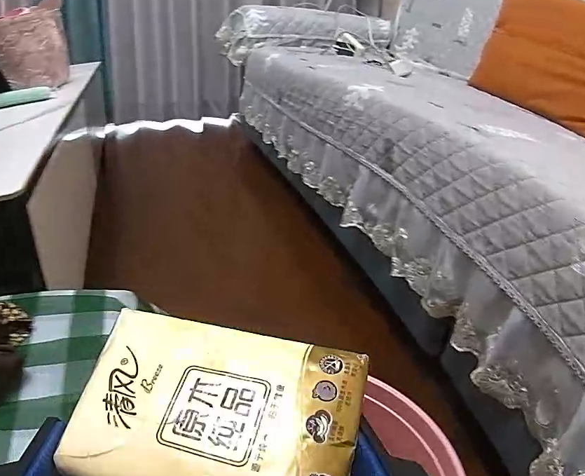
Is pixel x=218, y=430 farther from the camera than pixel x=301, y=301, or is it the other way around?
Pixel x=301, y=301
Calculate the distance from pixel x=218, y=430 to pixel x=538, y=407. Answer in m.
0.511 metres
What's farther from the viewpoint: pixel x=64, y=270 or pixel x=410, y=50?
Pixel x=410, y=50
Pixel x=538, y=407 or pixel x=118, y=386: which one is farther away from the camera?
Pixel x=538, y=407
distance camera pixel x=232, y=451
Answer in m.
0.087 metres
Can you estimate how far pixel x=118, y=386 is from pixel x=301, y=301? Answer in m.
0.796 metres
